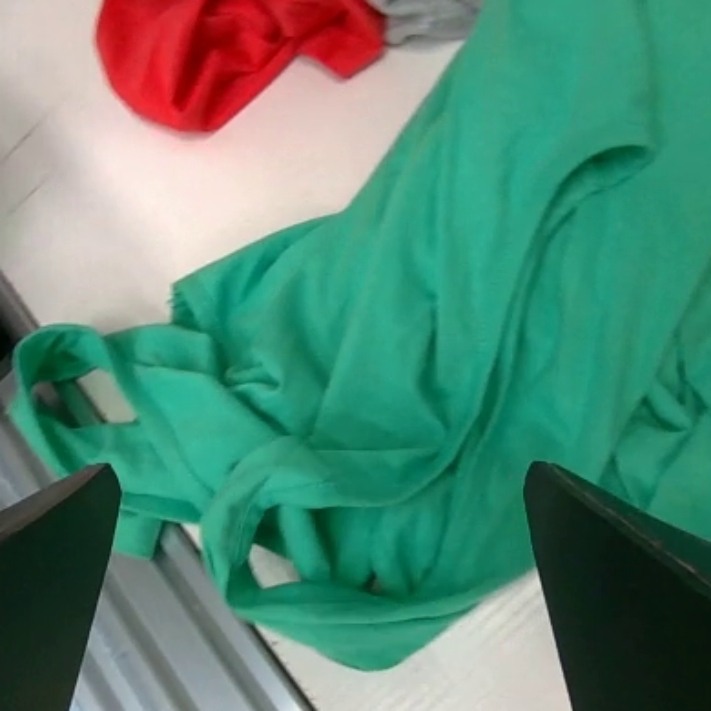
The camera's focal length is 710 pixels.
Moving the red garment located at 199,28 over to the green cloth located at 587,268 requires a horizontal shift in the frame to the right.
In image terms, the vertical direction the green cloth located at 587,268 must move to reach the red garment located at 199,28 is up.
